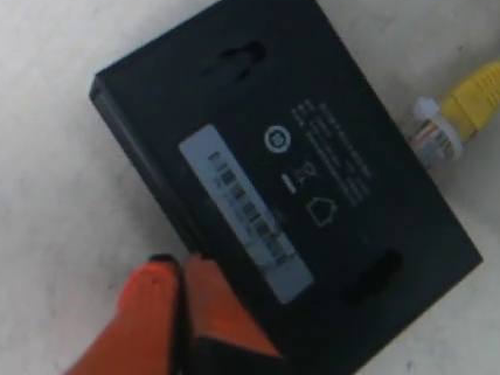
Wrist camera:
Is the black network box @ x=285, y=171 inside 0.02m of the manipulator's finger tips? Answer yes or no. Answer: No
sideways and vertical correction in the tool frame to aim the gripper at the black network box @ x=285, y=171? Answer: 0.020m right / 0.025m up
